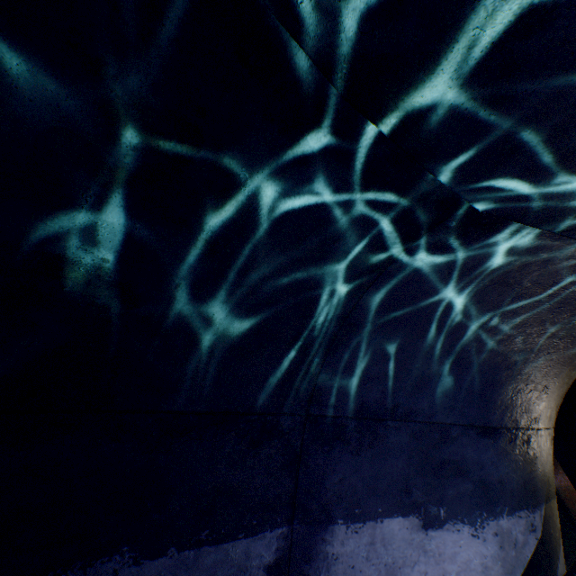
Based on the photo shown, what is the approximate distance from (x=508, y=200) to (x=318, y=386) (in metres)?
2.16

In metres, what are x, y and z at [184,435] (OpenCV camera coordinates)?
(-0.79, 1.13, 2.22)

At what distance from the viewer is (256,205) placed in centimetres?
180

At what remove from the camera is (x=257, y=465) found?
8.31 feet

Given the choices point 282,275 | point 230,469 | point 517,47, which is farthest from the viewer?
point 230,469

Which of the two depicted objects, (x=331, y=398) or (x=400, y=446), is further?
(x=400, y=446)

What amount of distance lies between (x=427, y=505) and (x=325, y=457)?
53.0 inches

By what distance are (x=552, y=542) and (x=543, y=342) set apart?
8.72ft

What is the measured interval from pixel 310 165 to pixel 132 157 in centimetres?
93

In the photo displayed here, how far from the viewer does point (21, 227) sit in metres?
1.40

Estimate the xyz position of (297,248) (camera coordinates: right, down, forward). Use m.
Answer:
(0.07, -0.29, 2.11)

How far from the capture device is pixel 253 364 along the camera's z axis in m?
2.46

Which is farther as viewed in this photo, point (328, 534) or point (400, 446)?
point (400, 446)

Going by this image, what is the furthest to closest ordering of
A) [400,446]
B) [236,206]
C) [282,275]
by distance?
[400,446] > [282,275] > [236,206]

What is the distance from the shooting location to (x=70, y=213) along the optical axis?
1.46 m

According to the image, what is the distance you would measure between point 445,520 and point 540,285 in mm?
2677

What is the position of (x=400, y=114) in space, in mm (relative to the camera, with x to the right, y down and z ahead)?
(517, -792, 1317)

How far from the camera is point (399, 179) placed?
71.2 inches

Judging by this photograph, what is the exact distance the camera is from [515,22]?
957mm

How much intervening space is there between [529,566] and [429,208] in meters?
4.29

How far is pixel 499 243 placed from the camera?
237 centimetres

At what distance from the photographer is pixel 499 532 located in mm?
3227

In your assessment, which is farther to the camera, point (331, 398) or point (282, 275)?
point (331, 398)
